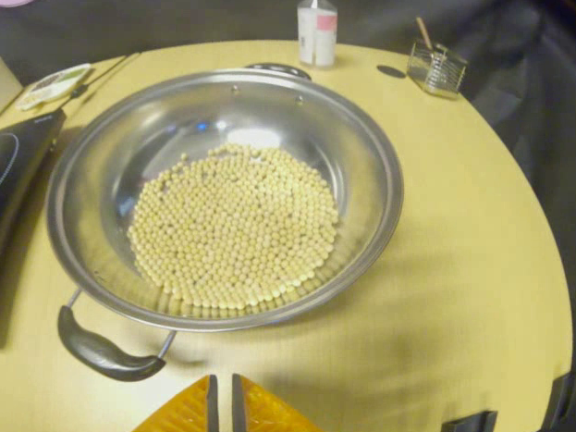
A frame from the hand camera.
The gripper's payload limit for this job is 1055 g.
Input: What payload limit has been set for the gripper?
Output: The gripper's payload limit is 1055 g.
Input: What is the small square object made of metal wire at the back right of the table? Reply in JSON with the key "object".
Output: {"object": "wire basket"}
Input: Find out if the wooden table near [460, 272] is farther than 500 millimeters from the camera
Output: No.
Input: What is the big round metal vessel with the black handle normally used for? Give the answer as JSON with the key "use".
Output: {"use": "cooking food"}
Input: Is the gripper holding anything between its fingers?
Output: No, the gripper's fingers are empty.
Input: The steel pot near [220, 198] is less than 180 millimeters from camera, true?
Output: No.
